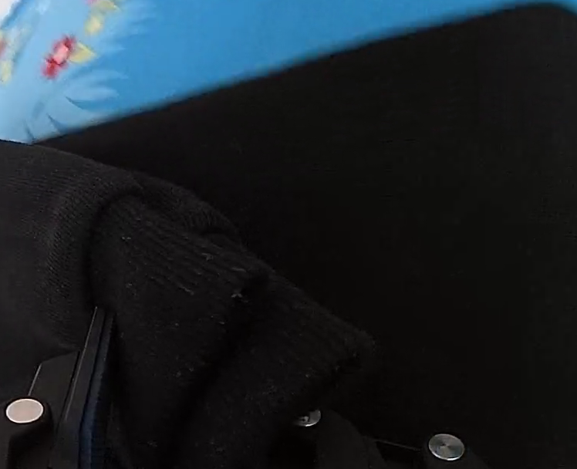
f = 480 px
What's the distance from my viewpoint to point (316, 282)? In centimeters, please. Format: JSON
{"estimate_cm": 13.6}
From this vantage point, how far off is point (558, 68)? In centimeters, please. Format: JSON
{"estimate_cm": 10.9}
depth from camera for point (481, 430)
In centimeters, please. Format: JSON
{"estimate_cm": 10.5}
